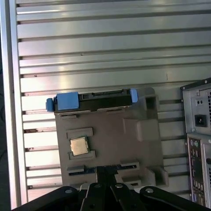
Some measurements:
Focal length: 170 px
please estimate depth for point (197, 181)
Answer:
354 mm.
Calculate the distance from point (197, 181) to the processor chip near (79, 146).
Answer:
247 mm.
need distance point (4, 127) to point (97, 129)
Answer:
1045 mm.
